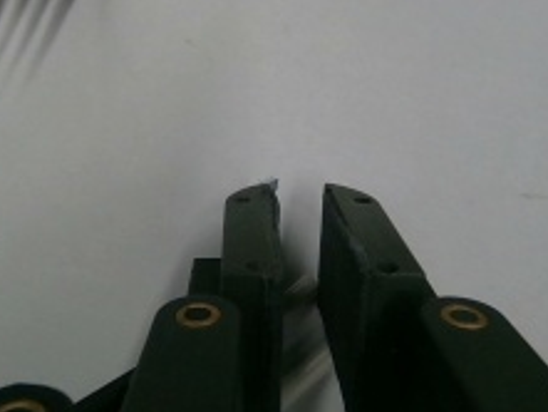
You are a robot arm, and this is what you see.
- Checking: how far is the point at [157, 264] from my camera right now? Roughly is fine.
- 0.11 meters.
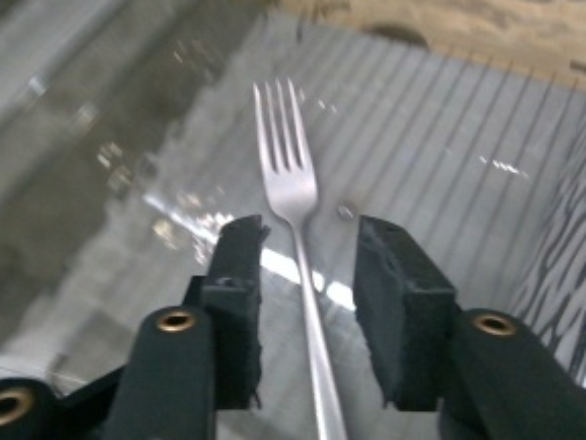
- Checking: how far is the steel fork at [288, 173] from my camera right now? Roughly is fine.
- 0.21 meters.
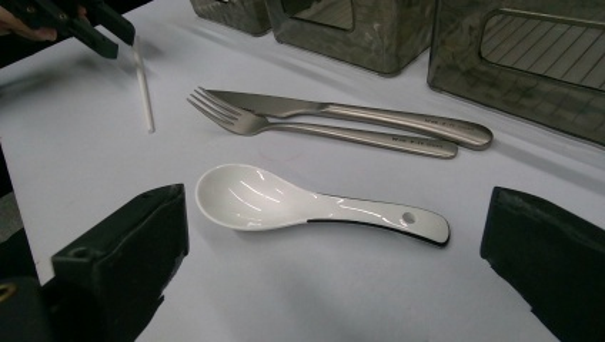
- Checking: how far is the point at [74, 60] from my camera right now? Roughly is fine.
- 0.42 meters.
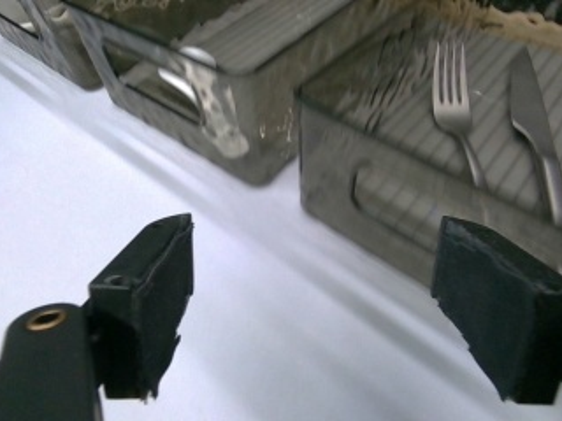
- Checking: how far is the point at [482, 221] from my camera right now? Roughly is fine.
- 0.13 meters.
